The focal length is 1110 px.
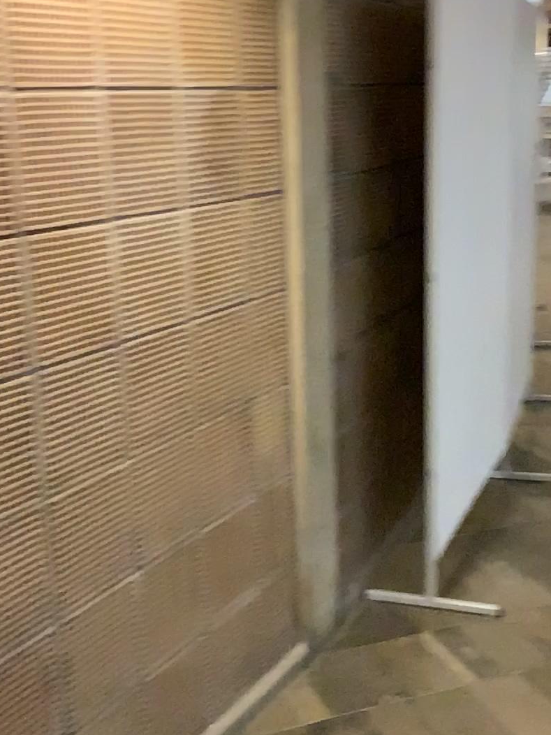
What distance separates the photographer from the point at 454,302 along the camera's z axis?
362 centimetres

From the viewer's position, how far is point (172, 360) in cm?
253

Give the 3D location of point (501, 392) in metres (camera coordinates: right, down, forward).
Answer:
(0.96, 0.10, 4.65)

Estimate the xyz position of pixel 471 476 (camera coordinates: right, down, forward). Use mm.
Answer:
(709, 394, 4019)

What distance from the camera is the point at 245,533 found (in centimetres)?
290

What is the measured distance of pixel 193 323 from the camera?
2.58m

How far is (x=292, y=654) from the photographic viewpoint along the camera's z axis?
3.13 metres

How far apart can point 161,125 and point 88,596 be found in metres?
1.00

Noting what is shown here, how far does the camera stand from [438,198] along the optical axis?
347 centimetres

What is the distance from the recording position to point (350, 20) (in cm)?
332

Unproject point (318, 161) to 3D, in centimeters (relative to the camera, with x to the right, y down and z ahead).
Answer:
(12, -57, 307)

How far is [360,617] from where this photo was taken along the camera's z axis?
3.39 metres

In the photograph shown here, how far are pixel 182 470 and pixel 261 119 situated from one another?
2.92 ft

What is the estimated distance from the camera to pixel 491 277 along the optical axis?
13.1 ft
